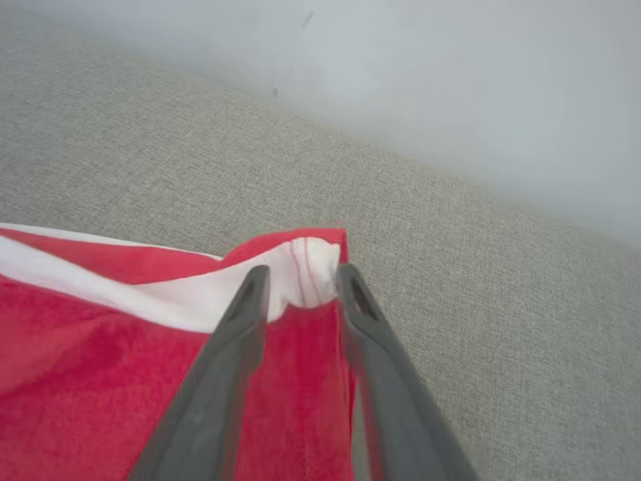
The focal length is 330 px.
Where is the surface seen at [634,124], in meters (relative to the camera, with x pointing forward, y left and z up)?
(0.301, -0.291, 0.108)

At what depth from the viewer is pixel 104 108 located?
0.22 metres

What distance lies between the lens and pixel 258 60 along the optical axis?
39.3cm

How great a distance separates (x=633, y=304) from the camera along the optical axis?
210 mm

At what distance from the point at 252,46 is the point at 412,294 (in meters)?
0.35

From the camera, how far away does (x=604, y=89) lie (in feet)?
0.95

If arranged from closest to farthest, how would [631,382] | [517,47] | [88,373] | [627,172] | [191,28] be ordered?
1. [88,373]
2. [631,382]
3. [517,47]
4. [627,172]
5. [191,28]

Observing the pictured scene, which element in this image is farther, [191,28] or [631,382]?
[191,28]

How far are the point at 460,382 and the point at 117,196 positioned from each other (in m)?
0.21

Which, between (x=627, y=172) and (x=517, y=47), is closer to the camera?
(x=517, y=47)

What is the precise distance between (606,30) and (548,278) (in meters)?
0.22

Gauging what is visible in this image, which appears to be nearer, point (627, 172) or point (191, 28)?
point (627, 172)

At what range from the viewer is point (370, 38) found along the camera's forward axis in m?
0.33

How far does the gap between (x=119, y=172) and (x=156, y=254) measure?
0.199 ft

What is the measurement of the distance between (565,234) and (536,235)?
0.03 metres

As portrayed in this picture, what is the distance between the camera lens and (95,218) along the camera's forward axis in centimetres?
17.2

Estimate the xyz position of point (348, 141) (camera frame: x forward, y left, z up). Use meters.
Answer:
(0.250, -0.021, 0.073)

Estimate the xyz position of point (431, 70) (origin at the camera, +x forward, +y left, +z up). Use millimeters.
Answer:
(335, -110, 168)

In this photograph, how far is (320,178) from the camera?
220 mm

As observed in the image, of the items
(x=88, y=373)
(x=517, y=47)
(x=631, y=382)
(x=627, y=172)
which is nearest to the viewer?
(x=88, y=373)

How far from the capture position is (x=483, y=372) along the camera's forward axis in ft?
0.53

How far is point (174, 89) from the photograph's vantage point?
24.7 cm

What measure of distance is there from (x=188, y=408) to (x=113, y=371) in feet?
0.36
